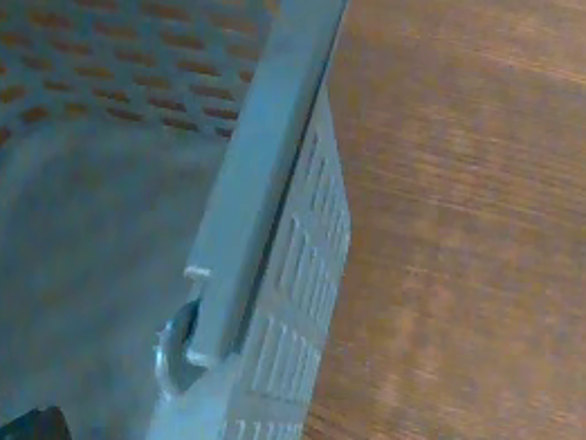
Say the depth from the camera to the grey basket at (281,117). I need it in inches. Looking through the camera, the grey basket at (281,117) is about 7.3 in away.
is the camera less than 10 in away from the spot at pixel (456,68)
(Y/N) N
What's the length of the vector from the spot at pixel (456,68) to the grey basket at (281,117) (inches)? The distance of the spot at pixel (456,68) from the grey basket at (281,117) is about 13.1 in.
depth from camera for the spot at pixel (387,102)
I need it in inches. Seen from the camera, the spot at pixel (387,102) lies at a depth of 19.4 in.
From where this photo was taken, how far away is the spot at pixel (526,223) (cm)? The z-distance from the camera to the spot at pixel (526,223) is 44.1 cm.
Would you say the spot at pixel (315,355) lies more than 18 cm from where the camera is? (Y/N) Y
